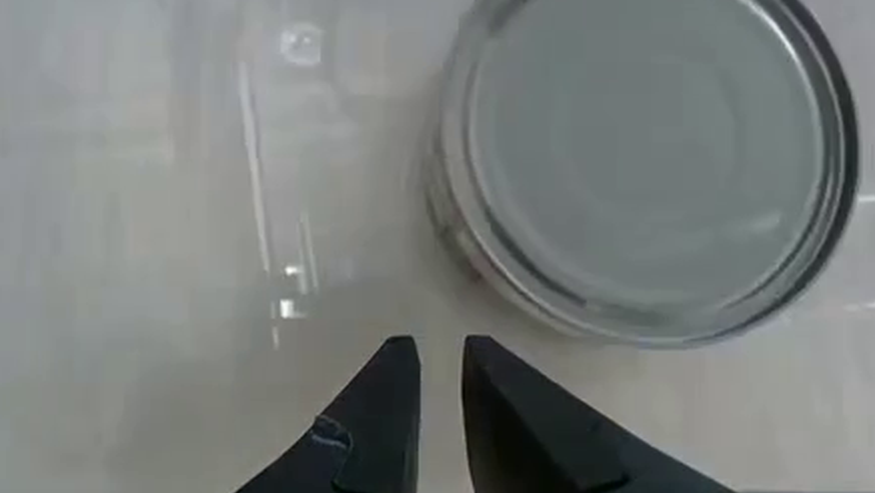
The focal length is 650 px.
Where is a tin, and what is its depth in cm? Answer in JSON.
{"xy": [647, 123], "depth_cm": 11.8}
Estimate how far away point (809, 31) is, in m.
0.120
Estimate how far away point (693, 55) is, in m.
0.120
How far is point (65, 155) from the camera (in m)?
0.153
